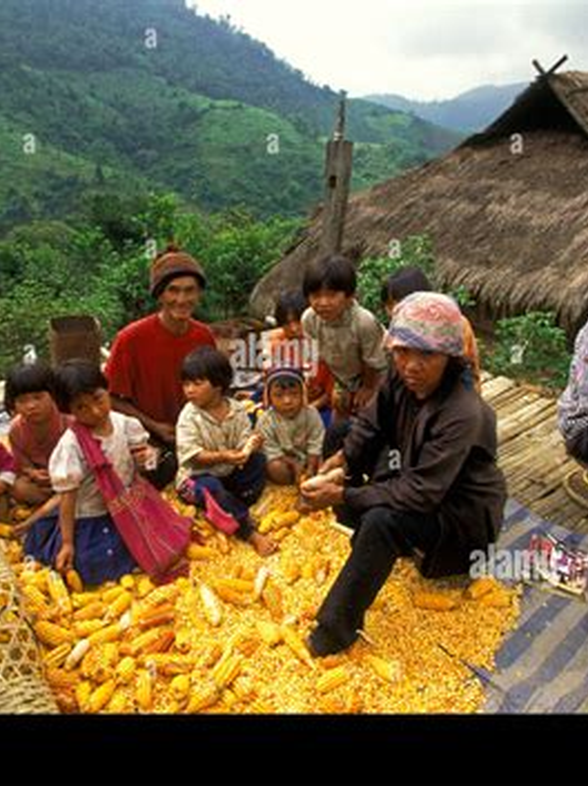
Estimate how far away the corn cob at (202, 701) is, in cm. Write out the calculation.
Edge pixels: (187, 712), (218, 689)
Real span ≈ 15.6 cm
Span in the image = √((218 − 187)² + (712 − 689)²) = 39 px
Focal length ≈ 610 px
Depth = focal length × real span / span in the image = 610 × 15.6 / 39 = 244.0 cm
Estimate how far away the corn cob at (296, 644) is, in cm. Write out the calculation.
Edge pixels: (280, 627), (316, 667)
Real span ≈ 23.7 cm
Span in the image = √((316 − 280)² + (667 − 627)²) = 54 px
Depth = focal length × real span / span in the image = 610 × 23.7 / 54 = 267.7 cm
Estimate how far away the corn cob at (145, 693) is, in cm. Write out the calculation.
Edge pixels: (144, 668), (144, 712)
Real span ≈ 17.8 cm
Span in the image = 712 − 668 = 44 px
Depth = focal length × real span / span in the image = 610 × 17.8 / 44 = 246.8 cm
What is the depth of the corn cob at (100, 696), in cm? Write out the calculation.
Edge pixels: (111, 679), (90, 712)
Real span ≈ 16.0 cm
Span in the image = √((111 − 90)² + (712 − 679)²) = 39 px
Depth = focal length × real span / span in the image = 610 × 16.0 / 39 = 250.3 cm
